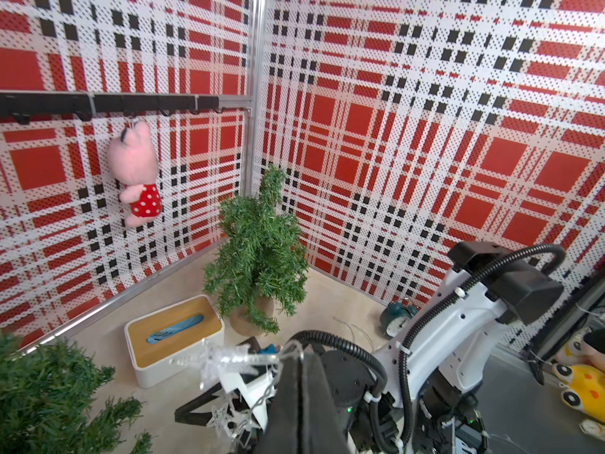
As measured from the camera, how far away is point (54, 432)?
0.830 ft

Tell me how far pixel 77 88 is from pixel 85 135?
8.1 cm

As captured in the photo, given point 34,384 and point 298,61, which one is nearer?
point 34,384

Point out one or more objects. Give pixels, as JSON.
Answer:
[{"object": "string", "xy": [214, 361]}]

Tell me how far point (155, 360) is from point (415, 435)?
533 millimetres

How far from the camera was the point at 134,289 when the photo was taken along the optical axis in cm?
70.5

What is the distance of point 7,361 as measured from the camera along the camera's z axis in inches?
8.81

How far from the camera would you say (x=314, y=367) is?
3.40 inches

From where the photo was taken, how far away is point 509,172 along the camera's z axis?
0.614 metres

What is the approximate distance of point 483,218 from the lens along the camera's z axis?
67.4 cm

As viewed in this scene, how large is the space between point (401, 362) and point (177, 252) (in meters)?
0.756

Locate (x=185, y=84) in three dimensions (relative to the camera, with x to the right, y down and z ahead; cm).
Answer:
(-29.5, -33.6, 63.6)

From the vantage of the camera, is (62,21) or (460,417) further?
(460,417)

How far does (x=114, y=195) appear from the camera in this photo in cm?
59.8

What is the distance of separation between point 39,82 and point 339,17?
65.3cm

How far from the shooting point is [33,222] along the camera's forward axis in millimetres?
482

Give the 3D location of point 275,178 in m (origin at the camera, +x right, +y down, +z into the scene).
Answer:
(-0.053, -0.087, 0.492)

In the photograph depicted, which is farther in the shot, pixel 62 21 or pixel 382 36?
pixel 382 36
